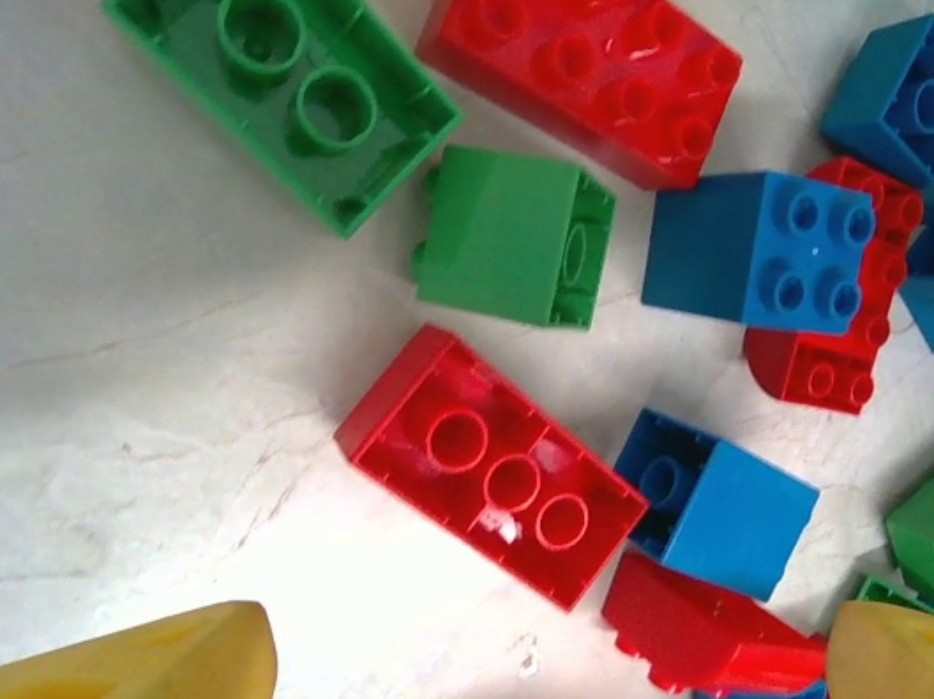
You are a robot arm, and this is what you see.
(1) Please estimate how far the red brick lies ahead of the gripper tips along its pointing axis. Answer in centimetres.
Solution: 5.3 cm.
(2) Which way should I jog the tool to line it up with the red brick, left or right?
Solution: Left.
